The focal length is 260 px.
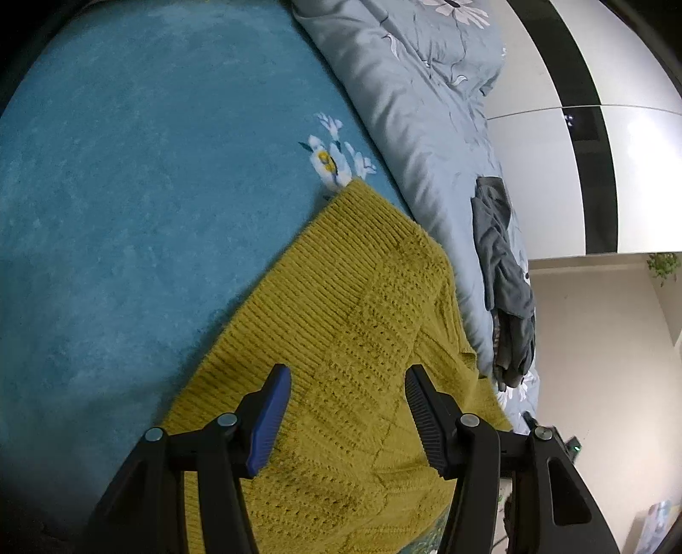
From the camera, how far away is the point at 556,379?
1.36 meters

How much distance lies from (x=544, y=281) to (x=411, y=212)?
7.942 feet

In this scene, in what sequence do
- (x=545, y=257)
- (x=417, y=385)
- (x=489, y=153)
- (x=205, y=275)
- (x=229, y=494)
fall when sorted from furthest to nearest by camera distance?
(x=545, y=257) > (x=489, y=153) > (x=205, y=275) > (x=417, y=385) > (x=229, y=494)

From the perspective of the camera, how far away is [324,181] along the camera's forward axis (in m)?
0.20

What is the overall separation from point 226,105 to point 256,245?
4.13 inches

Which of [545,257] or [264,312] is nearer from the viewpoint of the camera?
[264,312]

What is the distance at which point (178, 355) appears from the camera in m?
0.11

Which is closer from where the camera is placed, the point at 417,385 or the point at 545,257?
the point at 417,385

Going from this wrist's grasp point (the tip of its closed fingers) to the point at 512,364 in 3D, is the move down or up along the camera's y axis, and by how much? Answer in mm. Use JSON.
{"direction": "down", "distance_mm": 101}

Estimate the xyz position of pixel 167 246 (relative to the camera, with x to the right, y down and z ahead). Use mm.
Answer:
(-90, -25, 111)

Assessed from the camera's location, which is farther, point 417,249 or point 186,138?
point 417,249

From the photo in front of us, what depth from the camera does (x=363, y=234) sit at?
194mm

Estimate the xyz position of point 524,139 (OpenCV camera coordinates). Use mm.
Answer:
(971, -835, 968)

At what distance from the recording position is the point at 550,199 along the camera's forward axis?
1.07 metres

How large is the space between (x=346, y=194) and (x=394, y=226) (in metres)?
0.05

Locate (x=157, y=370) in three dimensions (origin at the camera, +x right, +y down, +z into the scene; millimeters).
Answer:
(-92, 37, 103)

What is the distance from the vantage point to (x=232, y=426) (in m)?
0.07

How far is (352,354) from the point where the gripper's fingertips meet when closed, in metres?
0.04

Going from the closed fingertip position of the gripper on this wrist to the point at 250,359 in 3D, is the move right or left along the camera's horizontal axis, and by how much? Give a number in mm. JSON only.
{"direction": "left", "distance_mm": 50}

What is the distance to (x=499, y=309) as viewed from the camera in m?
0.43

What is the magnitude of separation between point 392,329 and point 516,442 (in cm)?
13.1

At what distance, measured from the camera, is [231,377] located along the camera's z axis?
0.413 feet

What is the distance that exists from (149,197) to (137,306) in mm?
56

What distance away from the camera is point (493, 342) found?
43.2 centimetres

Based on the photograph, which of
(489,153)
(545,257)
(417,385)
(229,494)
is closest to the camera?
(229,494)

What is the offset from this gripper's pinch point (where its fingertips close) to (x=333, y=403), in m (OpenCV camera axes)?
(-0.006, 0.035, 0.028)

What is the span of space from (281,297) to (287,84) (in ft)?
0.61
